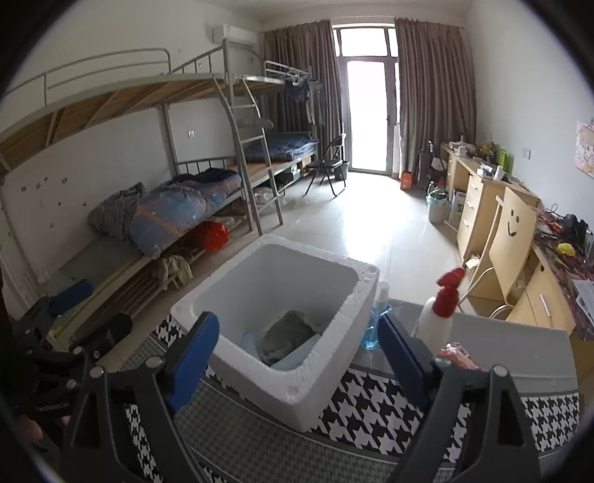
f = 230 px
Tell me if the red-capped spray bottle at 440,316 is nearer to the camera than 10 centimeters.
No.
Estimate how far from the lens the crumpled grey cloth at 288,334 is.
~31.7 centimeters.
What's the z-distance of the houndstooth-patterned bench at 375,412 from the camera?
~24.3 centimeters.
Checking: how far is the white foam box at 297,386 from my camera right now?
~14.8 centimeters.
